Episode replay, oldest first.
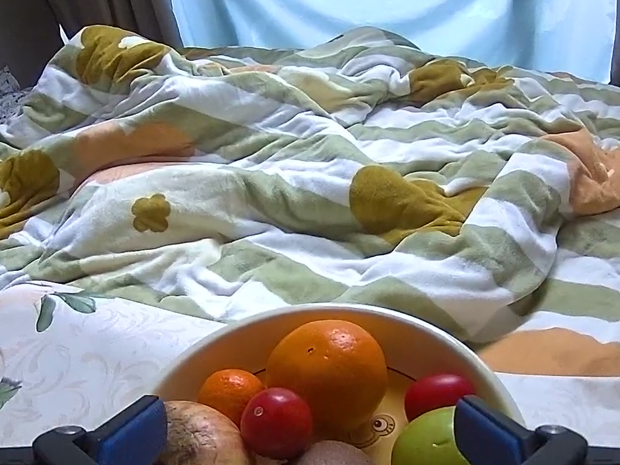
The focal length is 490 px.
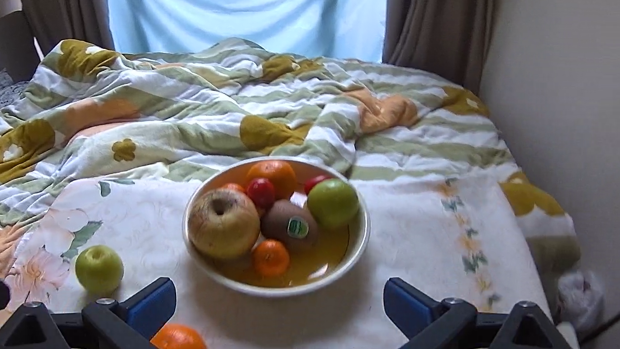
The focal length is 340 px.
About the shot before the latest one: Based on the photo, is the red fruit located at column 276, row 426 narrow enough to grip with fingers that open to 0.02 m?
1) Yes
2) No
2

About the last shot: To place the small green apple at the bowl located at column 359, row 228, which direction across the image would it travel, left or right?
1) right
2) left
1

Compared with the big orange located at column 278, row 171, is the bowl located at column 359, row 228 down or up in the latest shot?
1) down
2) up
1

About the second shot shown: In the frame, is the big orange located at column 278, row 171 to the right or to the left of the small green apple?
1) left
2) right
2

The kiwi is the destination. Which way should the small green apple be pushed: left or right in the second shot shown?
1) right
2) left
1

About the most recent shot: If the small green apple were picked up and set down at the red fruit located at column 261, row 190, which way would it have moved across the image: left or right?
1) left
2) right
2

